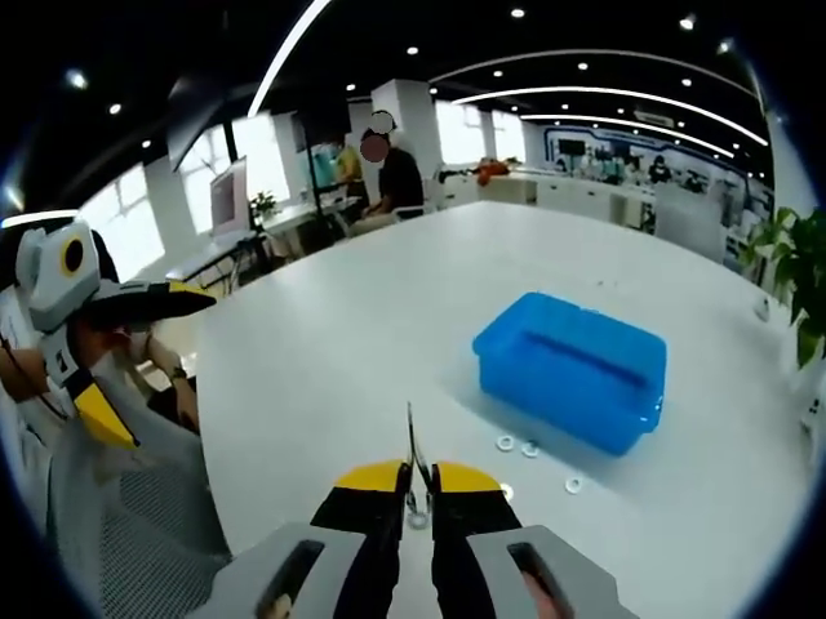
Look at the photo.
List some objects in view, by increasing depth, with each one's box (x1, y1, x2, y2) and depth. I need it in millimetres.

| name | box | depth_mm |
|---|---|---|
| metal washer | [565, 477, 583, 495] | 152 |
| metal washer | [407, 512, 430, 530] | 155 |
| metal washer | [521, 441, 539, 458] | 187 |
| metal washer | [496, 435, 515, 453] | 196 |
| blue plastic bin | [472, 293, 666, 455] | 226 |
| computer monitor | [210, 157, 250, 237] | 618 |
| computer monitor | [298, 144, 337, 192] | 1451 |
| green potted plant | [250, 192, 277, 219] | 2443 |
| computer monitor | [559, 139, 586, 156] | 3628 |

